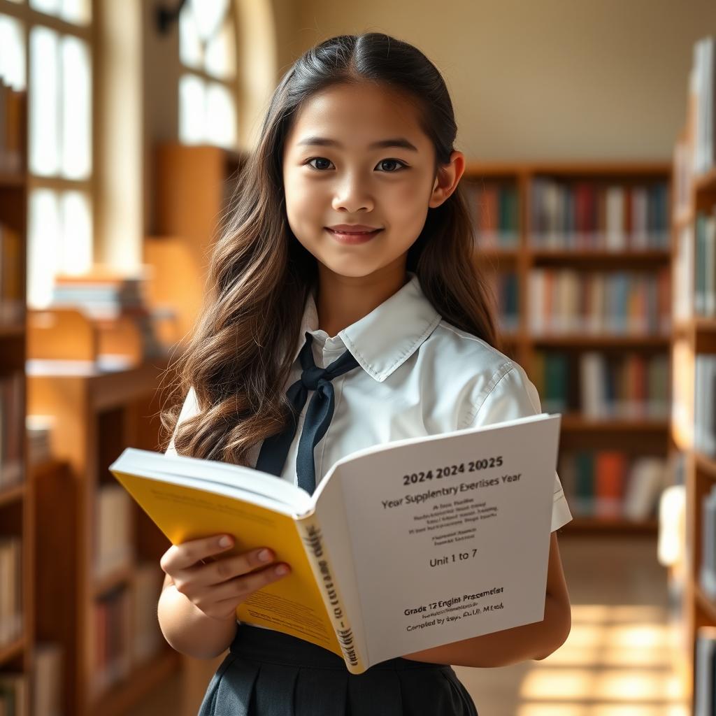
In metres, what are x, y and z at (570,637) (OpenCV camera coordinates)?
(0.84, 1.10, 4.09)

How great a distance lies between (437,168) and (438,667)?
0.55 m

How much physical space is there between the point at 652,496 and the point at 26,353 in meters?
4.11

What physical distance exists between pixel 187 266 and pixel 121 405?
0.90 m

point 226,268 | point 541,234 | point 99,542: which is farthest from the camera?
point 541,234

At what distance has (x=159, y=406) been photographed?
11.9ft

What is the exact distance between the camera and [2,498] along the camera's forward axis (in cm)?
246

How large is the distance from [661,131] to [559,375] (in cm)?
158

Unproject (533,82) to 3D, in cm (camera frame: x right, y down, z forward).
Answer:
(104, -163, 615)

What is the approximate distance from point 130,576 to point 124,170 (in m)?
1.57

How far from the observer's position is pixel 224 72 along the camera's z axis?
5.26m

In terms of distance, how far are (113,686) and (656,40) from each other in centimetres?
470

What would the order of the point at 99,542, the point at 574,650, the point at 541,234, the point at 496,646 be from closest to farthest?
the point at 496,646, the point at 99,542, the point at 574,650, the point at 541,234

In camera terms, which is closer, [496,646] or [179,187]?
[496,646]

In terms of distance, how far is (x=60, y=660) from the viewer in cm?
296

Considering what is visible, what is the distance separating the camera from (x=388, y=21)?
613 centimetres

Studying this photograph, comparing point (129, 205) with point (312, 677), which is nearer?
point (312, 677)

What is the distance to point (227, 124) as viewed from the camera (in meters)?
5.30

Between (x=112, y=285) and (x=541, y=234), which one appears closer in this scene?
(x=112, y=285)

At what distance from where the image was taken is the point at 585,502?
582 centimetres

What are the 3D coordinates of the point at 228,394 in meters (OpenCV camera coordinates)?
(-0.15, 0.04, 1.21)

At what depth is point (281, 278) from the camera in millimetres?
1244

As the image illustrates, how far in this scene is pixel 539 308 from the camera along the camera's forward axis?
5855 millimetres
